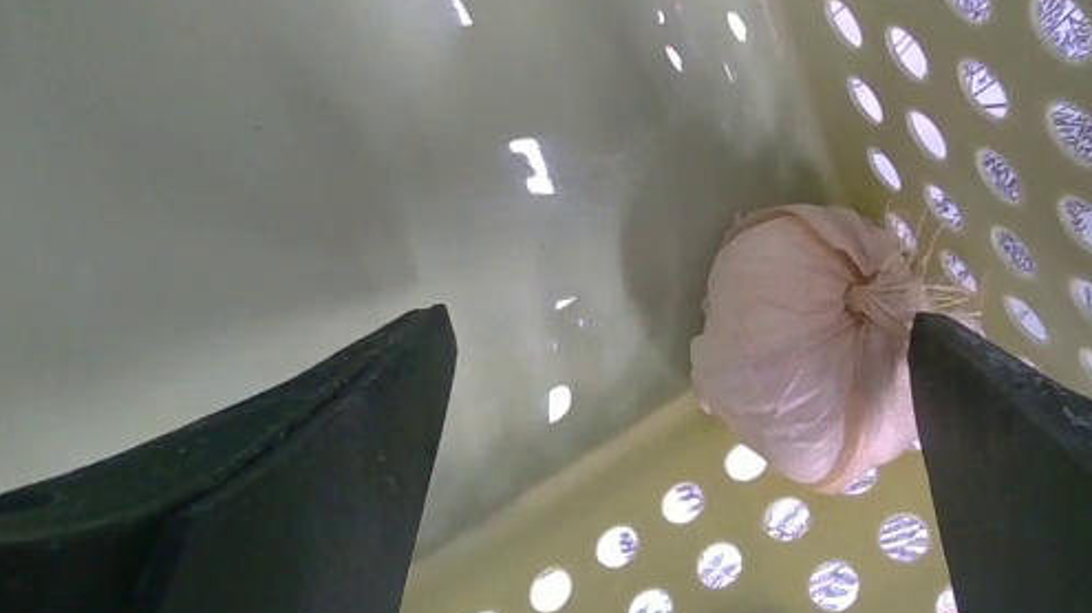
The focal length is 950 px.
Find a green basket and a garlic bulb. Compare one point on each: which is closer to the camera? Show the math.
Green basket: at (987, 5), depth ≈ 10.9 cm
Garlic bulb: at (806, 369), depth ≈ 14.8 cm
Depths: 10.9 < 14.8
Closer: green basket
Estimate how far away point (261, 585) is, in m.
0.085
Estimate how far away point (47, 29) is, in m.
0.121
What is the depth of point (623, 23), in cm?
15.4
